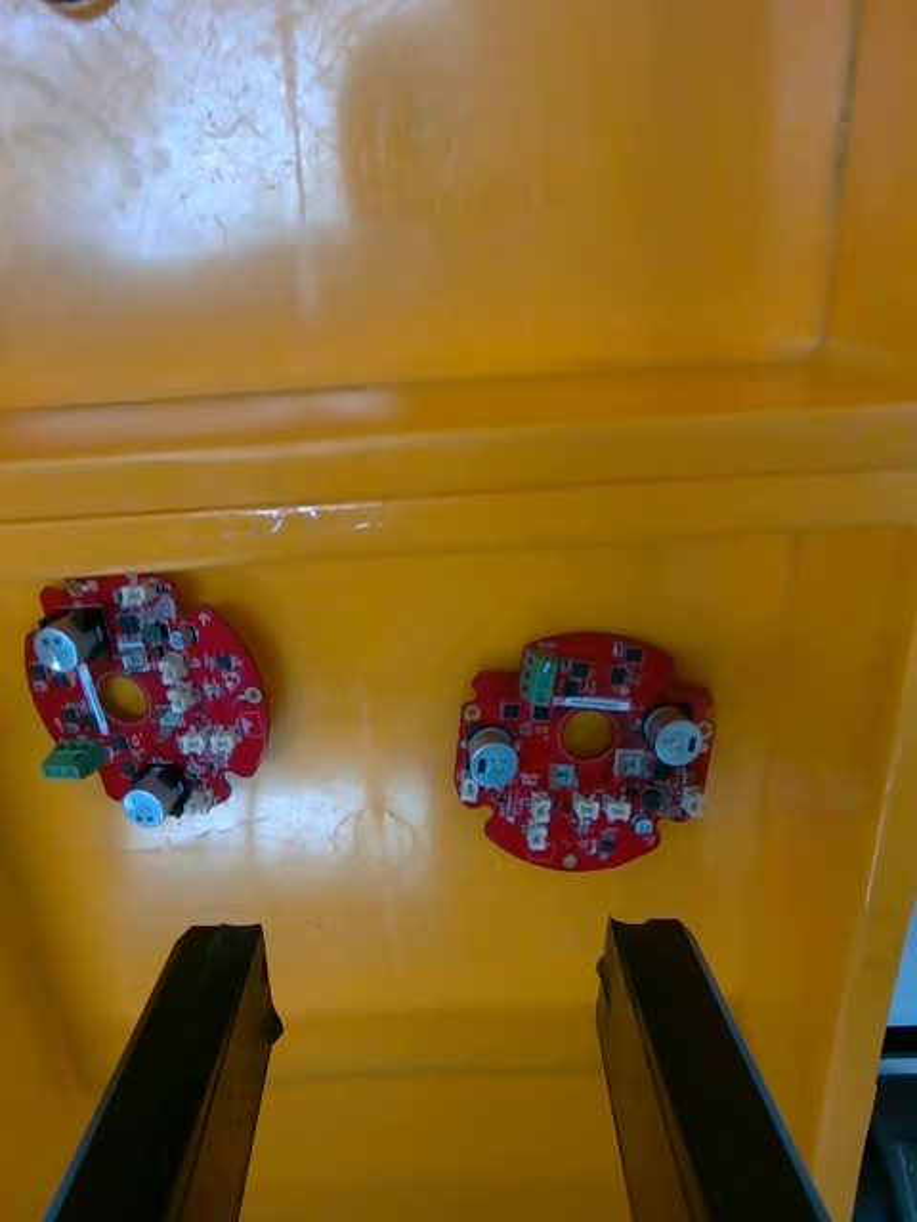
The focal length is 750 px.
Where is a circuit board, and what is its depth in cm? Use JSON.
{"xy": [650, 749], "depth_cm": 26.7}
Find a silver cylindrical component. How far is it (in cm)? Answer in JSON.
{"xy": [488, 757], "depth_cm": 24.9}
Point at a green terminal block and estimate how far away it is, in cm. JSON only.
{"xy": [65, 760], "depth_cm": 26.3}
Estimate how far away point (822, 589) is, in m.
0.235
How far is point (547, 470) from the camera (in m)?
0.176
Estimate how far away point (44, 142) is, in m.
0.208
